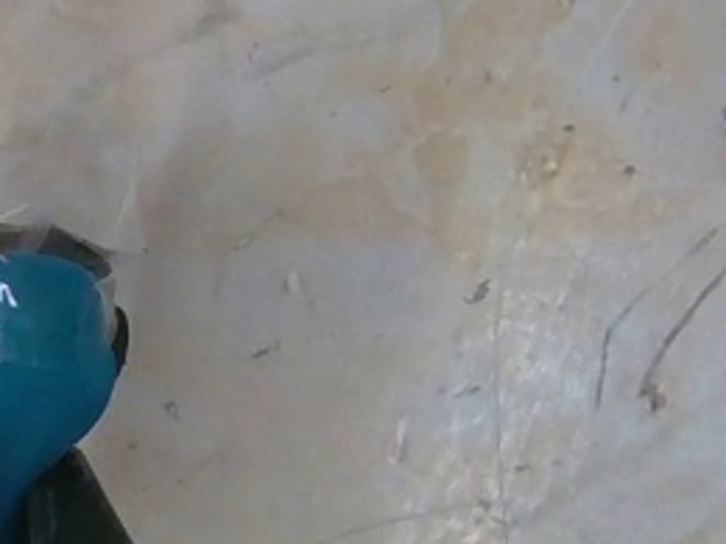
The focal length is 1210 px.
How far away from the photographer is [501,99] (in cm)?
19.1

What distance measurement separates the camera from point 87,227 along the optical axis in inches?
7.40

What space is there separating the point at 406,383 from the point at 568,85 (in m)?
0.051

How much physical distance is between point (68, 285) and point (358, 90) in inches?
3.18

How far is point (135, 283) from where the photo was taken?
190 mm

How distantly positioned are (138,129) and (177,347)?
35 mm

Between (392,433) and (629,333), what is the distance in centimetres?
3.8

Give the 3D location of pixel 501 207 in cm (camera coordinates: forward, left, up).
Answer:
(19.4, -1.9, 1.0)

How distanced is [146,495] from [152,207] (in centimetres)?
4.7

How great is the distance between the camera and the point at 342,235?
19.2 cm

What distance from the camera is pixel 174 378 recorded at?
193 mm

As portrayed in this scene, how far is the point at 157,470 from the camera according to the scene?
195mm

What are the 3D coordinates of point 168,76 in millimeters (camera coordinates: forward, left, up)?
(185, 30, 30)

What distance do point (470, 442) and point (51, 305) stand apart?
3.81 inches

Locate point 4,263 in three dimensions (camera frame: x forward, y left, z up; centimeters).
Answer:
(11.7, 3.5, 0.1)

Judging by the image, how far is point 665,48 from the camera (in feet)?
0.633

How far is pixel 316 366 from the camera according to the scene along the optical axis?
19.5cm

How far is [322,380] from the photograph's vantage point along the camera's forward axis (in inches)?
7.70
